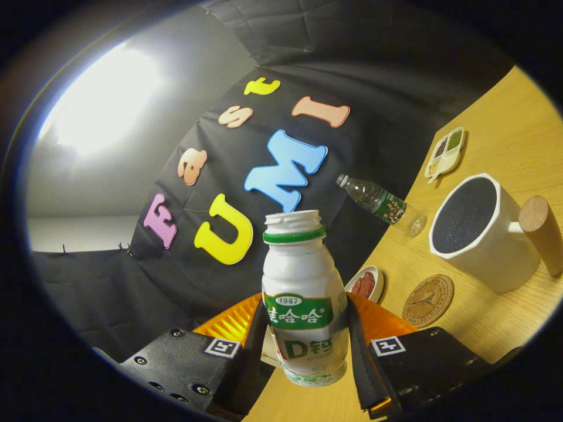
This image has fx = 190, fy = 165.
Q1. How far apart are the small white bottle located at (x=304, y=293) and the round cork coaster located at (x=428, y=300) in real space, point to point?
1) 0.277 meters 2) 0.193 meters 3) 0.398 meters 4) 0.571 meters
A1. 2

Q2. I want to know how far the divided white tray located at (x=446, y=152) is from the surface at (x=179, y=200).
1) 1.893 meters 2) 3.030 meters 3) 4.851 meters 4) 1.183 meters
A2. 4

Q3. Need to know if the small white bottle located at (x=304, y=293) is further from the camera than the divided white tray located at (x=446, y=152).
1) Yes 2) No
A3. 2

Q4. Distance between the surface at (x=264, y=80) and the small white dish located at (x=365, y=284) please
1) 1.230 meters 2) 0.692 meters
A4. 1

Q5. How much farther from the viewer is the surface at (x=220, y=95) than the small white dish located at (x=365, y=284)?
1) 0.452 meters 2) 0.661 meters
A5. 2

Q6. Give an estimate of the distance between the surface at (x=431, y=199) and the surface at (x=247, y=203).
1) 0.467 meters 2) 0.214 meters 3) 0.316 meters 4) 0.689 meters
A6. 4

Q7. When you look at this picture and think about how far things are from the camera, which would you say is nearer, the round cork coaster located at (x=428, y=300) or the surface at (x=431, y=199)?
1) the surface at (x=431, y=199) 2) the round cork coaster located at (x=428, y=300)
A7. 2

